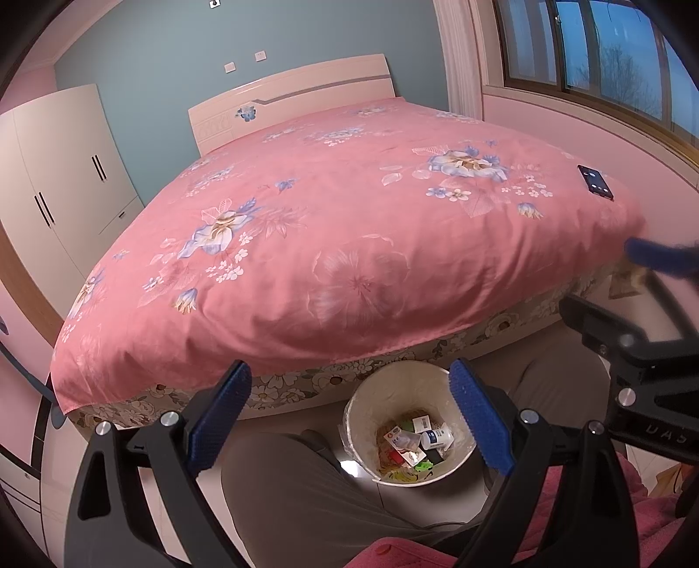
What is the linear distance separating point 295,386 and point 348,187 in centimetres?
42.8

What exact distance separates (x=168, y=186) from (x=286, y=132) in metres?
0.826

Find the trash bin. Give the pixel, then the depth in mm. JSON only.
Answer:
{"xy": [409, 426], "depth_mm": 623}

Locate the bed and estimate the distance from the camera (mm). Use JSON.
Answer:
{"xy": [350, 245], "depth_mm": 389}

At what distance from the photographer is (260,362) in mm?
384

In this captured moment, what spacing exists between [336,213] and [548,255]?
1.283 ft

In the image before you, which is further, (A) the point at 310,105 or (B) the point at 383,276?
(A) the point at 310,105

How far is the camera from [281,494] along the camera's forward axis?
21.2 cm

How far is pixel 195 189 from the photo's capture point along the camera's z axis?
0.956 m

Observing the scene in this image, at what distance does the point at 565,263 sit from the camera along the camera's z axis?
38.9 cm

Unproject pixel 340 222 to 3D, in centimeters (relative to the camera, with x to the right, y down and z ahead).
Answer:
(-2.0, -11.4, 43.7)

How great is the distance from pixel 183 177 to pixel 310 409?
1547mm

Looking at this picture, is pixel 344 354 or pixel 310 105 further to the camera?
pixel 310 105

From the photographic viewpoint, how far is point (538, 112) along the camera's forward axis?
111.5 cm

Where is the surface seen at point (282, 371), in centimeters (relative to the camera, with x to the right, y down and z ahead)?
(-11.5, 13.2, 41.3)

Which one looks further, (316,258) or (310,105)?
(310,105)

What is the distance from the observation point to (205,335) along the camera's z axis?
0.357m

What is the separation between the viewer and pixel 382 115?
4.209ft

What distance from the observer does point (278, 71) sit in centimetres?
160.9
